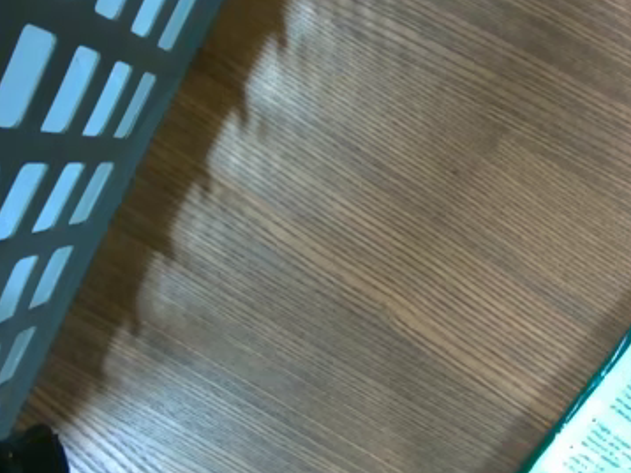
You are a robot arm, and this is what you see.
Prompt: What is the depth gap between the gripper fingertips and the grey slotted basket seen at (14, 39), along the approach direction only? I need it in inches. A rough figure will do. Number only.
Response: 3

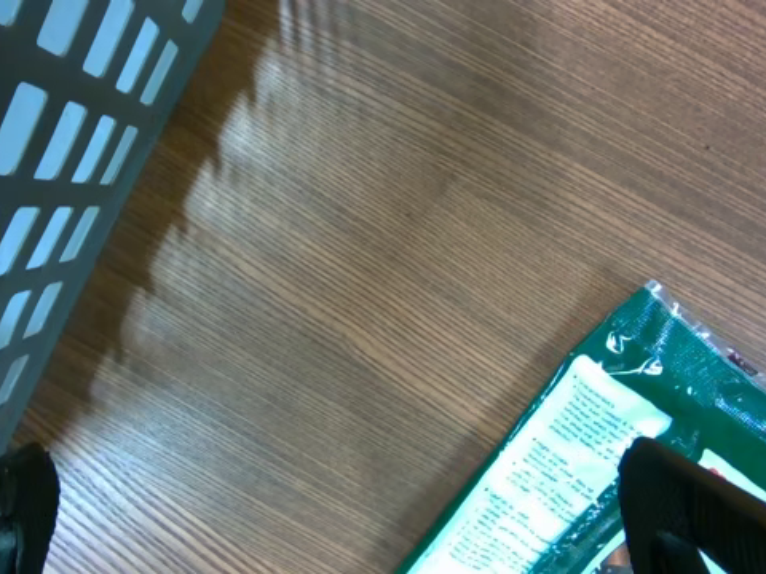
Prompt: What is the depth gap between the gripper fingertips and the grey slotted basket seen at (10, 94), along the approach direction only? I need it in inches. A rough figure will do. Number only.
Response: 3

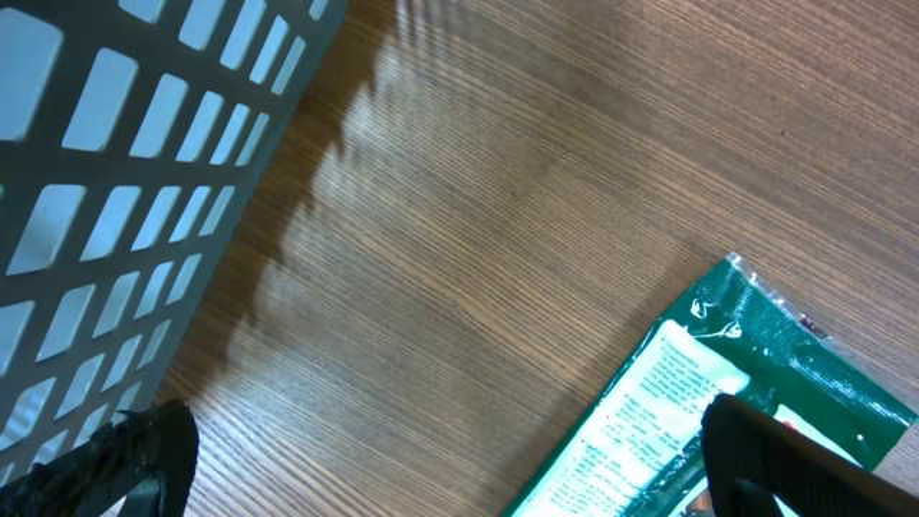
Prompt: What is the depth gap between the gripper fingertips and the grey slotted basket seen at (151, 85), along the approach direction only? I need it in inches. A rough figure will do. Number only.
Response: 3

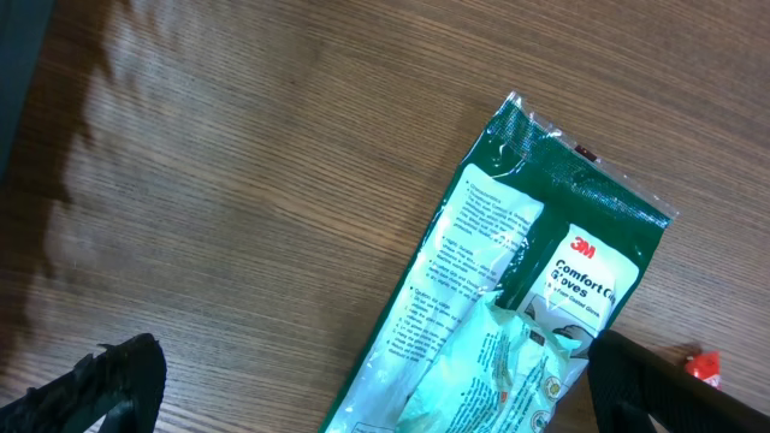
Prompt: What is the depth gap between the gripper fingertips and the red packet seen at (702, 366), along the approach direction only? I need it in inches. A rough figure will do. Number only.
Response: 5

